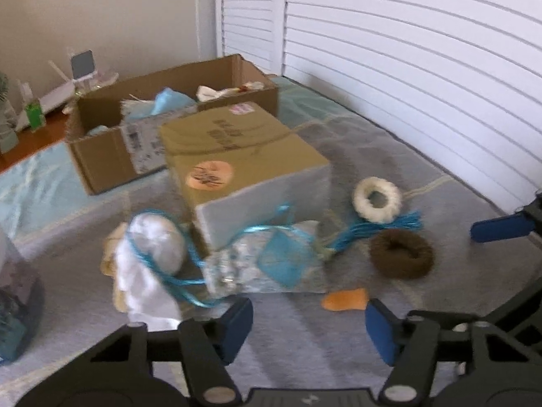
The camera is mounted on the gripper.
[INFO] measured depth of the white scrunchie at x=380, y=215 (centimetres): 24
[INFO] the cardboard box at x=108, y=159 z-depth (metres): 0.24
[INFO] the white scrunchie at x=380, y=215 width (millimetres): 41
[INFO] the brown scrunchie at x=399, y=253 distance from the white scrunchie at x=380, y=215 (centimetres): 4
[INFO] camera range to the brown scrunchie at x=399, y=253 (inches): 8
